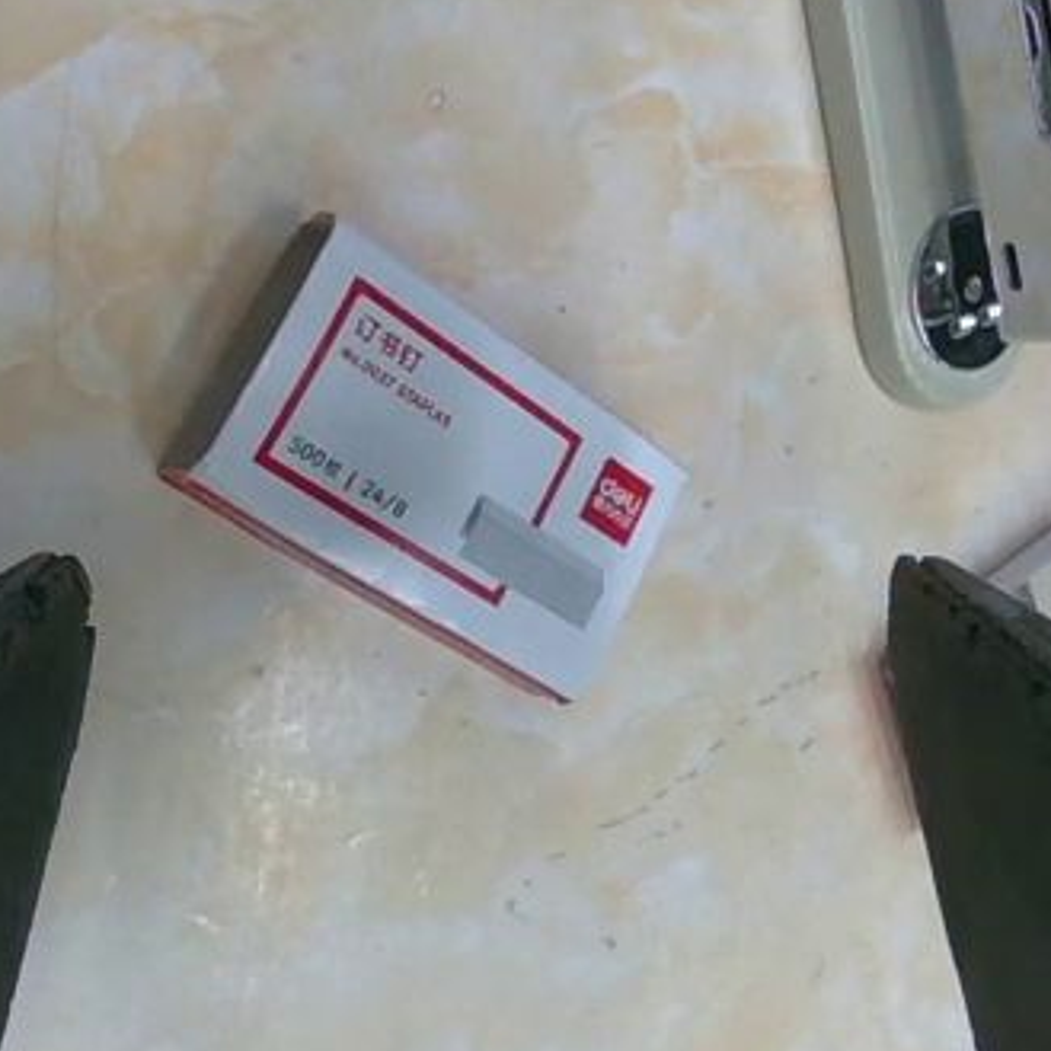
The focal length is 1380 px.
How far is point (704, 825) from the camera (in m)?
0.227
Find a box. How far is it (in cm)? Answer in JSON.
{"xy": [381, 445], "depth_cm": 17.8}
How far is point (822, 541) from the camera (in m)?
0.235
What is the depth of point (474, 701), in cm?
20.3
